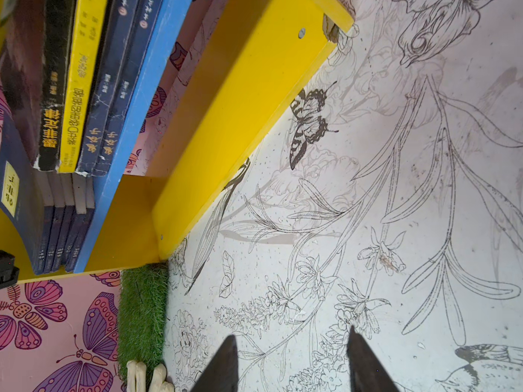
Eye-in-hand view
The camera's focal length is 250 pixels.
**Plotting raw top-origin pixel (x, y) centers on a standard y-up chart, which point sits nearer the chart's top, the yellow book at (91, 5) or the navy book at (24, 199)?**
the navy book

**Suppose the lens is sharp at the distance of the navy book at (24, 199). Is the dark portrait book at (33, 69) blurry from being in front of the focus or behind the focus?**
in front of the focus

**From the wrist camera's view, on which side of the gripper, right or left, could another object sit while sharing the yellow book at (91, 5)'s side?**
left

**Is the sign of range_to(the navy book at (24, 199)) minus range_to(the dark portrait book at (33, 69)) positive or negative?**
positive

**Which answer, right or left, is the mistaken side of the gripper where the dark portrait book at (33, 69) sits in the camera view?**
right

